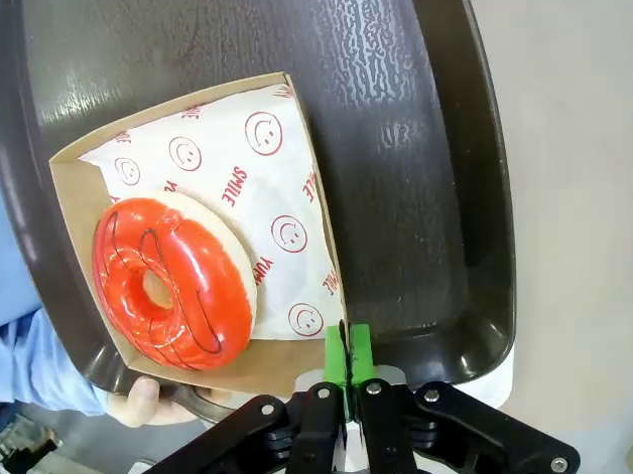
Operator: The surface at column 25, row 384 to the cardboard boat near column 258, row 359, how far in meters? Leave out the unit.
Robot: 0.374
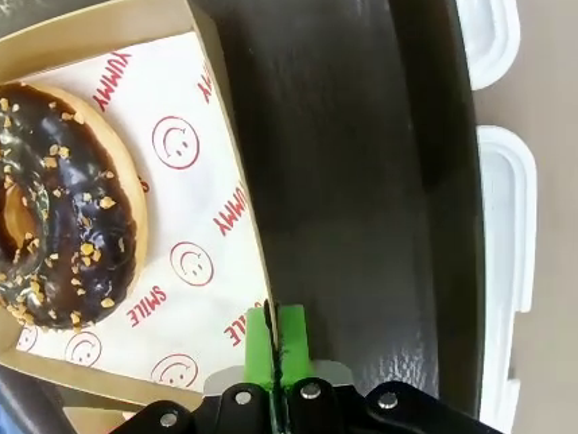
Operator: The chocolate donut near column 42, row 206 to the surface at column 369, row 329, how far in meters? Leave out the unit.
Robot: 0.129
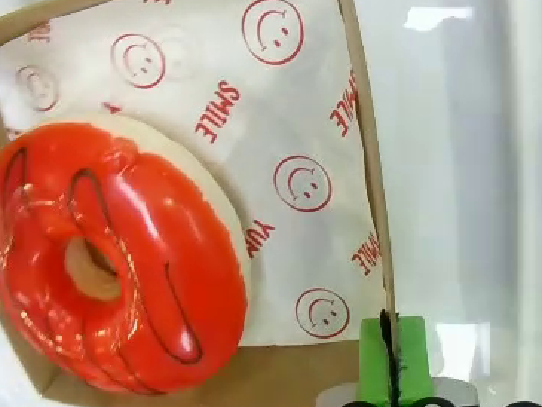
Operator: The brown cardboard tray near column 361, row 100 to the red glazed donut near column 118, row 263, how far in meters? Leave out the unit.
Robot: 0.079
